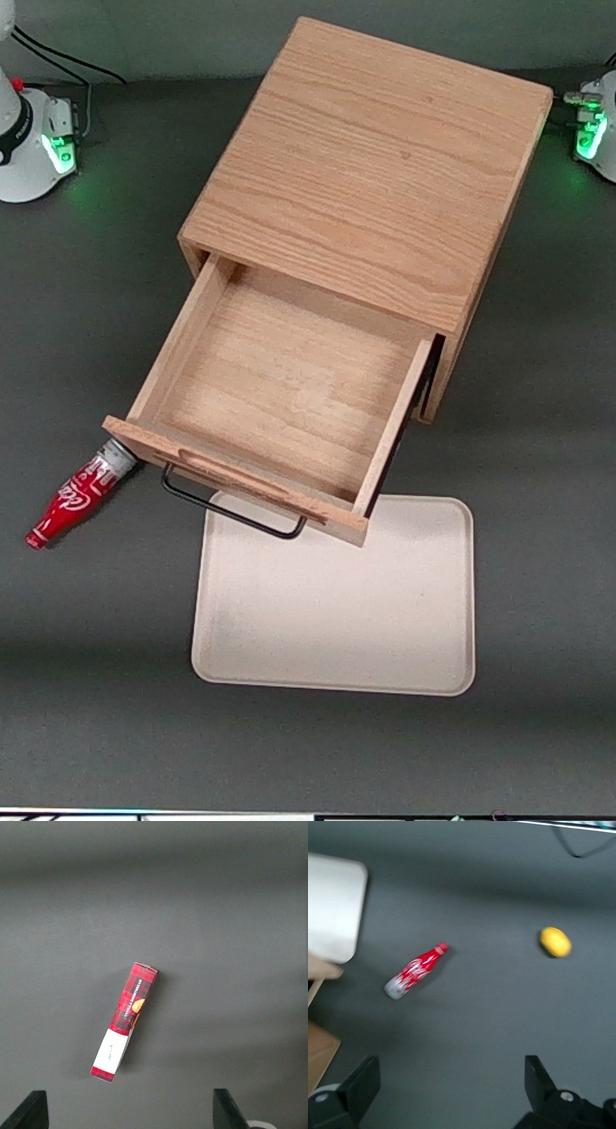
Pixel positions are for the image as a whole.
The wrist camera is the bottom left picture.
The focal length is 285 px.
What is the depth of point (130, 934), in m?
0.54
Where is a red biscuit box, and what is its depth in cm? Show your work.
Location: (126, 1021)
Edges: (100, 1078), (147, 965)
Apparent span = sqrt((147 - 100)**2 + (1078 - 965)**2) = 122 px
Physical span ~ 21.5 cm
Distance from the camera = focal length * physical span / apparent span = 285 * 21.5 / 122 = 50.2 cm
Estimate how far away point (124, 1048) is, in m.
0.50
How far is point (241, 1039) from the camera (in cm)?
56.3
